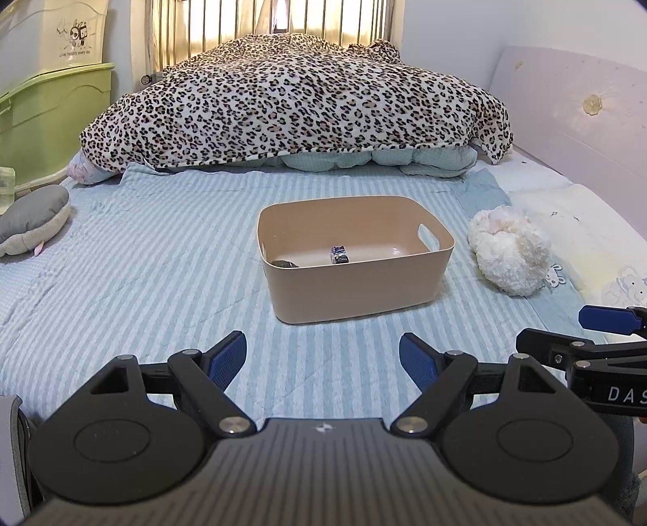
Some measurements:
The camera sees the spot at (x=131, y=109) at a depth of 30.3 in.
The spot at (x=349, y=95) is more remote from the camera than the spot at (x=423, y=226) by 10.0 in.
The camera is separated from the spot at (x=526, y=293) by 19.4 in.
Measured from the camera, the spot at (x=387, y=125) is 32.8 in away.
